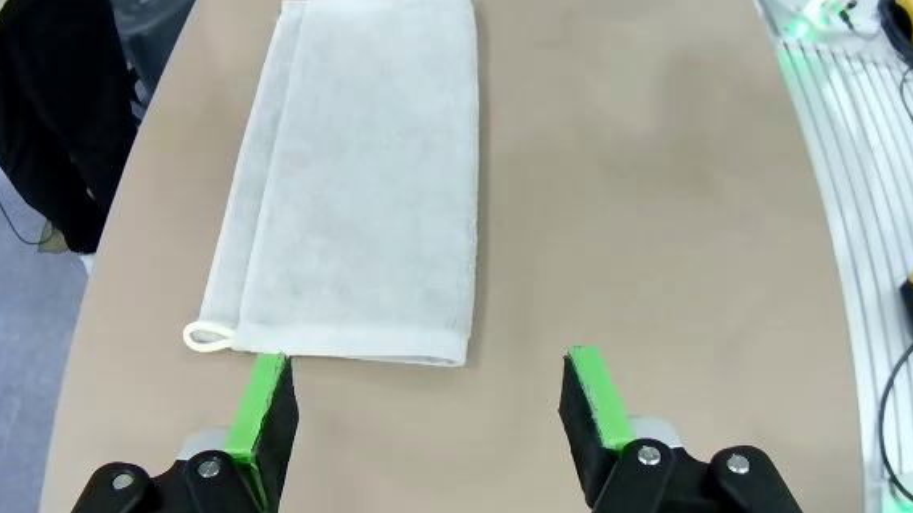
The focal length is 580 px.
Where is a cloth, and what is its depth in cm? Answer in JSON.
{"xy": [346, 248], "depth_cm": 40.5}
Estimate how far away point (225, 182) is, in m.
0.439
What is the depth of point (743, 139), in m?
0.448
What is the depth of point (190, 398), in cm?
35.7
